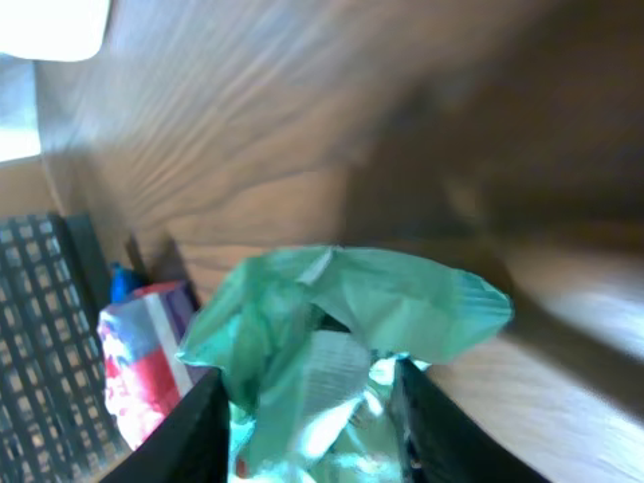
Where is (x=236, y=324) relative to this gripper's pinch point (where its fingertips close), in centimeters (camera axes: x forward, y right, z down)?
(0.1, -1.4, -1.6)

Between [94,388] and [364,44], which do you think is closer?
[364,44]

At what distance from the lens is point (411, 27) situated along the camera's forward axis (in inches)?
3.55

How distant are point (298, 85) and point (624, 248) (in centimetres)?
9.0

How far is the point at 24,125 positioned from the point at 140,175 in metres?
0.656

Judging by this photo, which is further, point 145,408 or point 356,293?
point 145,408

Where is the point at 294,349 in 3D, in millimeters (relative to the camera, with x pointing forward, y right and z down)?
(92, -6, 23)

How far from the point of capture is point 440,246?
4.07 inches

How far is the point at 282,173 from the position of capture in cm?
14.7

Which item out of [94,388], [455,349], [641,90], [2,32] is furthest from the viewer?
[94,388]

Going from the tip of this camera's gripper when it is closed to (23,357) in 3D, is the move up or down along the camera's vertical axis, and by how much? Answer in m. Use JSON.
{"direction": "down", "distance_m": 0.107}

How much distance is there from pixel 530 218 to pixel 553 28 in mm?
32

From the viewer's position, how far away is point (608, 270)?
7.6cm

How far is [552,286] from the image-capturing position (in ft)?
0.278

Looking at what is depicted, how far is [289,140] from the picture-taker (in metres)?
0.138

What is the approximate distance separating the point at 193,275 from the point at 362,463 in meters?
0.196

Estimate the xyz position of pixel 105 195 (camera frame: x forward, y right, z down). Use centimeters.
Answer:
(43.1, -22.1, -4.7)

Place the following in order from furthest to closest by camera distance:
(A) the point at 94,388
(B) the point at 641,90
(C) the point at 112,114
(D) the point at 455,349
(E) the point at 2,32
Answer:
(A) the point at 94,388 > (C) the point at 112,114 > (E) the point at 2,32 > (D) the point at 455,349 > (B) the point at 641,90

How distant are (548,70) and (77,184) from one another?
63.6 centimetres

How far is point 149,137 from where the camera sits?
252 millimetres

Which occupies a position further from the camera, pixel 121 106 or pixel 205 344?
pixel 121 106

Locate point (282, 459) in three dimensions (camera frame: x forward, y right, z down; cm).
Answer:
(8.7, -0.8, 4.4)

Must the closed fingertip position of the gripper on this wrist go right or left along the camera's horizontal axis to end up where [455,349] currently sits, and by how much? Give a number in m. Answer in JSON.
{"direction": "right", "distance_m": 0.033}

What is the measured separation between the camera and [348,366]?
0.090 metres

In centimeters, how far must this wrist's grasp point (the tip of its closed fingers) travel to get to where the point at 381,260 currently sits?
3.5

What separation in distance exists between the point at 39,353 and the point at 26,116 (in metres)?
0.448

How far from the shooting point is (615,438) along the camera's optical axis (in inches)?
3.33
